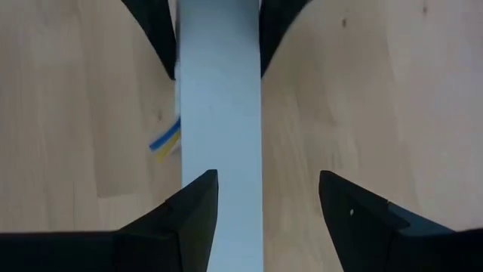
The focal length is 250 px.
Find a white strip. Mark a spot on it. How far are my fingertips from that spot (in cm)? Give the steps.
Where the fingertips would meet: pixel (265, 179), depth ~ 10.9 cm
White strip: pixel (219, 78), depth ~ 11.3 cm
Ahead = object depth - fingertip depth = 11.3 - 10.9 = 0.4 cm
Right of the fingertips ~ -2.1 cm
Down from the fingertips ~ -4.5 cm
Total distance = sqrt(ahead**2 + right**2 + down**2) = sqrt(0.4**2 + (-2.1)**2 + (-4.5)**2) = 5.0 cm
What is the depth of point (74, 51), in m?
0.213
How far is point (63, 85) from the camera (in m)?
0.210
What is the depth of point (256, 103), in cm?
11.3
